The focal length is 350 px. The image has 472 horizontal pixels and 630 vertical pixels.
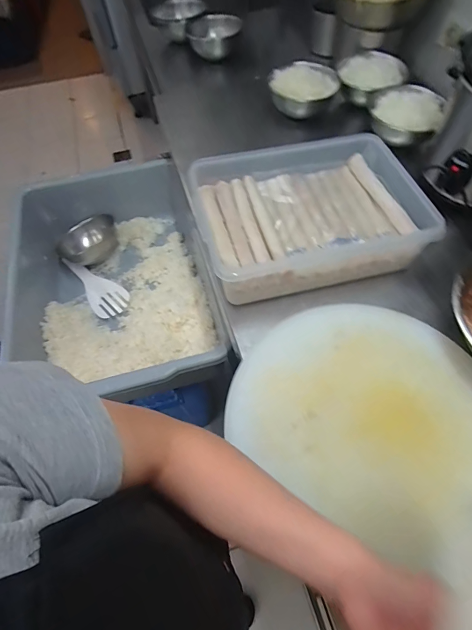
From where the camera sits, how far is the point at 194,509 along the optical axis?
317 mm

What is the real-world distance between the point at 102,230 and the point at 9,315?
31.4cm

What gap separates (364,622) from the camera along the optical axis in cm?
27.7

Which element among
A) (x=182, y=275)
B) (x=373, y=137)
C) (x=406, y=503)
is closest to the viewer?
(x=406, y=503)

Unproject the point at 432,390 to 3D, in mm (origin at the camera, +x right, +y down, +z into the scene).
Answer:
(270, 104, 477)

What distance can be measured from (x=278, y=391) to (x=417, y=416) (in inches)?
7.06

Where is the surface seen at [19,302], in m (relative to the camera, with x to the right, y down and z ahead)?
(-0.541, -0.031, 0.890)

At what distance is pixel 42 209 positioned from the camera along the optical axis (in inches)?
36.29

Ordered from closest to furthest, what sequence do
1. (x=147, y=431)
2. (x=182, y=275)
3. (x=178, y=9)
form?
(x=147, y=431) → (x=182, y=275) → (x=178, y=9)

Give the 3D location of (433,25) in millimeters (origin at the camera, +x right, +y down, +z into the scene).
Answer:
(488, -716, 874)

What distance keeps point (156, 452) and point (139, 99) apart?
8.389ft

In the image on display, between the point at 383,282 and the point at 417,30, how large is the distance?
0.748 metres

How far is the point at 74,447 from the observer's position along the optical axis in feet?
0.717

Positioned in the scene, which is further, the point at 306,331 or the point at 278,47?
the point at 278,47

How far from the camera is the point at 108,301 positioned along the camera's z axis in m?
0.904

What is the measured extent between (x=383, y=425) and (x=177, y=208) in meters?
0.866

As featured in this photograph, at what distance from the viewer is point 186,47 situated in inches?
46.81

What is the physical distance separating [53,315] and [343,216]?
0.651 metres

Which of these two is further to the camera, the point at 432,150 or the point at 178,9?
the point at 178,9

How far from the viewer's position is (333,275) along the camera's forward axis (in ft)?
1.858

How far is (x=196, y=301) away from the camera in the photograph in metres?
0.817

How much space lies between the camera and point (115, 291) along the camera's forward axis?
91.4 centimetres

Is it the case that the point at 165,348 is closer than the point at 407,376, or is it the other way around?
the point at 407,376
